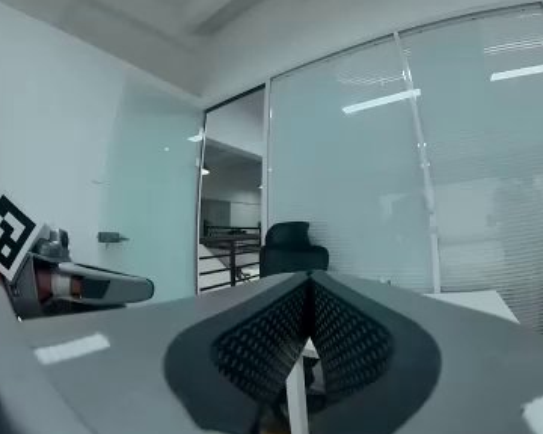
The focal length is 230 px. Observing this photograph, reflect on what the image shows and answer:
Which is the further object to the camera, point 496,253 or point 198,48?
point 198,48

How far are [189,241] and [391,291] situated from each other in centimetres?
240.6

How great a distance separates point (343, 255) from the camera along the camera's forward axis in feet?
4.494

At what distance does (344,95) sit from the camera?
52.58 inches

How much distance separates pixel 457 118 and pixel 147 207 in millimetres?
2417

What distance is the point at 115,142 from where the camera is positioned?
1.705 meters

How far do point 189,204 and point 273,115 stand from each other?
1247mm

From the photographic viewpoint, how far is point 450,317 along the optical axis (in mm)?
63

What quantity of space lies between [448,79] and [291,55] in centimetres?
129.3

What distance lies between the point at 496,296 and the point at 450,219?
1.455 ft

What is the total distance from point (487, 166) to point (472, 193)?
0.553ft

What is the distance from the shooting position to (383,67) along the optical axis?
3.753 ft

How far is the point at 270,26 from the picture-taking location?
178.8 cm

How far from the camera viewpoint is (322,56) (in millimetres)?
1420

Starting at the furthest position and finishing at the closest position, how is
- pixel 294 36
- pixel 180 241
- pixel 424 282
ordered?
pixel 180 241 > pixel 294 36 > pixel 424 282

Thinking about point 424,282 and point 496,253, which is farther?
point 424,282

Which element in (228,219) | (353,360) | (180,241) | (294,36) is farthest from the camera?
(228,219)

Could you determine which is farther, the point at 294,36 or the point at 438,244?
the point at 294,36

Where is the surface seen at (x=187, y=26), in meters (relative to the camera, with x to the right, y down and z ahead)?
(-1.140, -2.221, 2.129)

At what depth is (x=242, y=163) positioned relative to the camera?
9.830 ft

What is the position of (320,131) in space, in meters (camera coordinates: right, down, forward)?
(0.331, -0.584, 1.460)

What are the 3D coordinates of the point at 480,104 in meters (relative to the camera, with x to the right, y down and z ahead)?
(1.129, -0.560, 0.806)

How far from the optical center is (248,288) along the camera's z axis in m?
0.103
